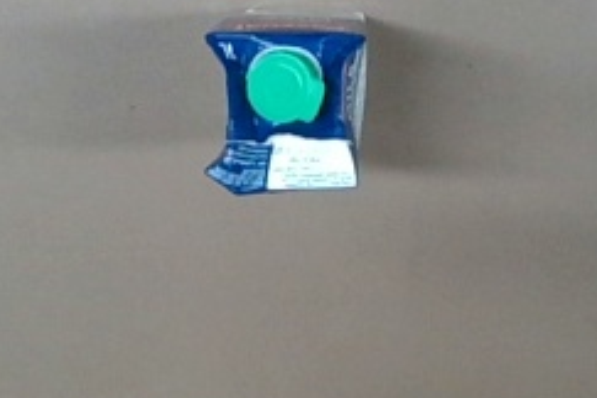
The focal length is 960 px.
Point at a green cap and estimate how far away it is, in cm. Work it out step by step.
Pixel: (286, 84)
Endpoints: (246, 85), (325, 85)
Size in pixels = 325 - 246 = 79 px
True size ≈ 3.4 cm
Distance from the camera = focal length × true size / size in pixels = 960 × 3.4 / 79 = 41.3 cm
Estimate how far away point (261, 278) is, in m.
0.63
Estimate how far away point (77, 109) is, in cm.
61.3
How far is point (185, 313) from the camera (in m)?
0.63
